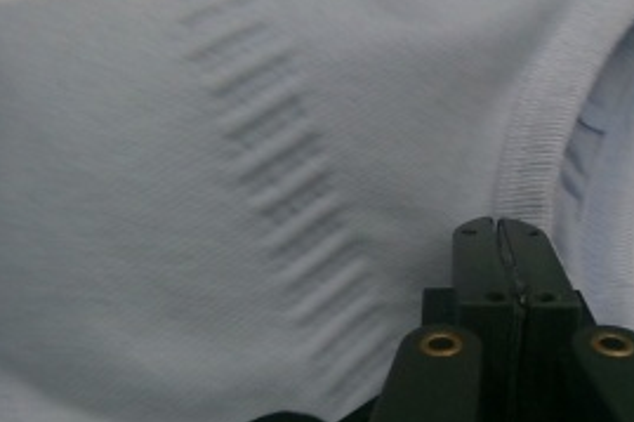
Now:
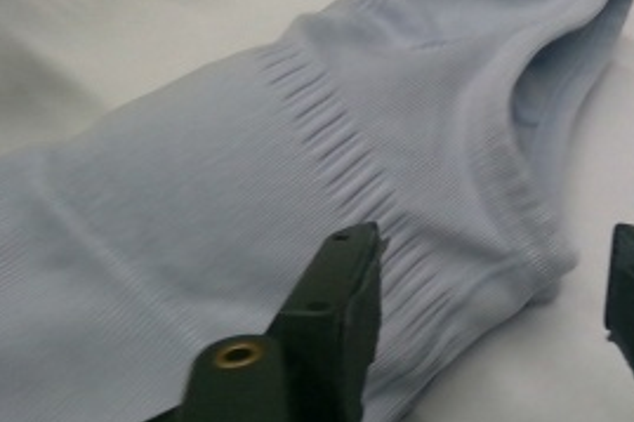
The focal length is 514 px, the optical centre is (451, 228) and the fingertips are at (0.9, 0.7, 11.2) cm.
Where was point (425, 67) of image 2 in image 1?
[459, 12]
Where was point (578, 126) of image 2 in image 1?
out of view
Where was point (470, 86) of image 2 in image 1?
[530, 48]
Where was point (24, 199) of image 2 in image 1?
out of view
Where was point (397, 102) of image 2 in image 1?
[406, 64]
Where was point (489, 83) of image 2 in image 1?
[562, 48]
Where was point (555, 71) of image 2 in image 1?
out of view
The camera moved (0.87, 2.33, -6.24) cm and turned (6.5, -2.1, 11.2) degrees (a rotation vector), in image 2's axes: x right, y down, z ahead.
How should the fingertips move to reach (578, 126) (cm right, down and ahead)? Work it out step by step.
Same point in image 1: out of view, so can't triangulate
Depth ≈ 23.9 cm
Right of the camera = (x - centre x) × depth / focal length = (578 - 451) × 23.9 / 514 = 5.9 cm
Down from the camera = (y - centre y) × depth / focal length = (126 - 228) × 23.9 / 514 = -4.7 cm
From the fingertips = (right, down, depth) - fingertips = (5.9, -4.7, 23.9) - (0.9, 0.7, 11.2) = (5.0, -5.4, 12.7) cm
If I closed now, would that point be between the fingertips? no
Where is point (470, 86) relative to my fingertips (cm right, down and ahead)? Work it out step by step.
Same point in image 1: (530, 48)
Lens distortion: small
Corrected for the turn = (530, 48) rotated by (-6.5, 2.1, -11.2) degrees = (516, 97)
Disparity in x = 516 - 470 = 46 px
Pixels from centre = 516 - 451 = 65 px
Depth = (focal length × move right - pixels from centre × move ahead) / disparity = (514 × 0.87 - 65 × (-6.24)) / 46 = (447.18 - (-405.6)) / 46 = 852.78 / 46 = 18.5 cm
Right of the camera = (x - centre x) × depth / focal length = (470 - 451) × 18.5 / 514 = 0.7 cm
Down from the camera = (y - centre y) × depth / focal length = (86 - 228) × 18.5 / 514 = -5.1 cm
From the fingertips = (right, down, depth) - fingertips = (0.7, -5.1, 18.5) - (0.9, 0.7, 11.2) = (-0.2, -5.8, 7.3) cm
If I closed now, would that point be between the fingertips? no
